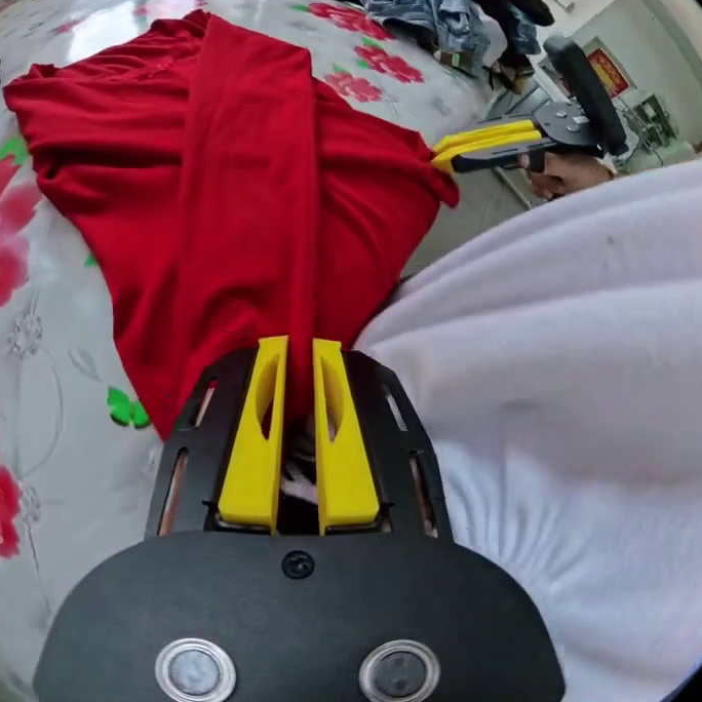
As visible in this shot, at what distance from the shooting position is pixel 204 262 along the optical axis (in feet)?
0.53

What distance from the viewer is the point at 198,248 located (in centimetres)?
16.1

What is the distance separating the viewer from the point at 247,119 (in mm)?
190

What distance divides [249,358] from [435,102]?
47.6cm

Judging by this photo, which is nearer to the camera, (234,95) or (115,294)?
(115,294)

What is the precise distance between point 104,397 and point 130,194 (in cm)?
13.9

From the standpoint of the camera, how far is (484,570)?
48 millimetres

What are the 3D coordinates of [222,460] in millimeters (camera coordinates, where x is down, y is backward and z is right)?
(29, -67, -33)

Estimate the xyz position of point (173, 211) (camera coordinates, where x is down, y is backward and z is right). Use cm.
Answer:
(-9.7, -15.9, -12.0)

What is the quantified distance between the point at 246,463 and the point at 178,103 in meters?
0.29

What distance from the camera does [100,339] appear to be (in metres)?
0.13

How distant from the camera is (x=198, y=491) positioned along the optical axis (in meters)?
0.06

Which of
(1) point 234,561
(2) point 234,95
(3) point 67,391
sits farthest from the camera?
(2) point 234,95

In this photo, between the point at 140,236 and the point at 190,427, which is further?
the point at 140,236

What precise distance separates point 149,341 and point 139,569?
13.9 centimetres

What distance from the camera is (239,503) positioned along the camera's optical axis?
6.0 centimetres

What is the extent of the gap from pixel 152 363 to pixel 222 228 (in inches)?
3.96

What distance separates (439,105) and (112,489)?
0.58m

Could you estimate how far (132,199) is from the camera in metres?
0.14

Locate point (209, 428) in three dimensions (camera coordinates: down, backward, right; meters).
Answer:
(0.023, -0.074, -0.040)

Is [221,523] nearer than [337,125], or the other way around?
[221,523]

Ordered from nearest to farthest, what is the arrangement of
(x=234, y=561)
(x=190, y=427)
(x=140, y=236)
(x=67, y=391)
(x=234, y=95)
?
(x=234, y=561), (x=190, y=427), (x=67, y=391), (x=140, y=236), (x=234, y=95)

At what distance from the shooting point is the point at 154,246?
14.7 centimetres
